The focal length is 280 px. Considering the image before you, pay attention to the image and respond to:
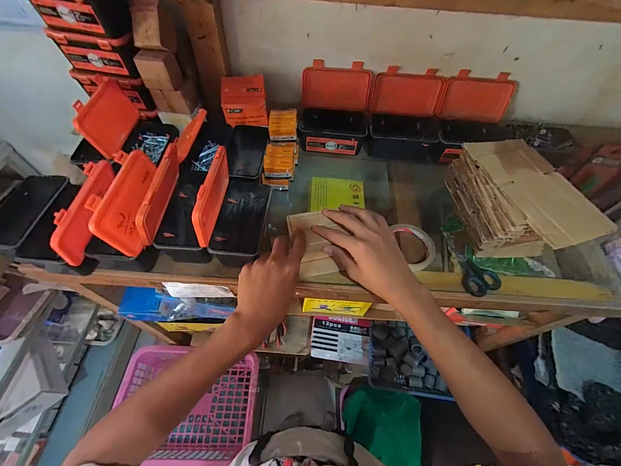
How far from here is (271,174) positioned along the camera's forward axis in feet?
1.675

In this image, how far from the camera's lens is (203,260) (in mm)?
459

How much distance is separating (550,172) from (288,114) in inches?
17.89

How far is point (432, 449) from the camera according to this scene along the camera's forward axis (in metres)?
1.082

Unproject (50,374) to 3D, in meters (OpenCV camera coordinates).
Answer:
(-0.983, 0.536, 1.042)

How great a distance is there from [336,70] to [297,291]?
457 millimetres

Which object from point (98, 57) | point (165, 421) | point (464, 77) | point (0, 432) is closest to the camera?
point (165, 421)

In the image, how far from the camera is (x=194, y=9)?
474mm

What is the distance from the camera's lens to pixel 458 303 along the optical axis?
46.7 cm

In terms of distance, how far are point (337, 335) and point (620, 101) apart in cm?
86.1

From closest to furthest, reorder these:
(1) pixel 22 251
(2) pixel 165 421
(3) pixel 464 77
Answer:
1. (2) pixel 165 421
2. (1) pixel 22 251
3. (3) pixel 464 77

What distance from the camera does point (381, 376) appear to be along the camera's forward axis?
802 millimetres

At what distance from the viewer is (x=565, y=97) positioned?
59.9cm

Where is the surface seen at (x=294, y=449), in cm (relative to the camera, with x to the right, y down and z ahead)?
(-2.8, 37.6, 47.8)

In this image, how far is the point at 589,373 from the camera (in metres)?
0.588

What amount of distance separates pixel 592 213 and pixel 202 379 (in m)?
0.578

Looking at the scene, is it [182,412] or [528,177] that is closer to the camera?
[182,412]

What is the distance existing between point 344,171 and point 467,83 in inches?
14.07

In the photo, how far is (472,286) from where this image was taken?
1.480ft

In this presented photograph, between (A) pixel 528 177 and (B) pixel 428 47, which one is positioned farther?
(B) pixel 428 47

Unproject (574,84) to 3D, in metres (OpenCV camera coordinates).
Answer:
(0.549, -0.310, 0.573)

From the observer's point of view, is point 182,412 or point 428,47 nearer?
point 182,412

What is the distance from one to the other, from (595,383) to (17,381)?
1640mm
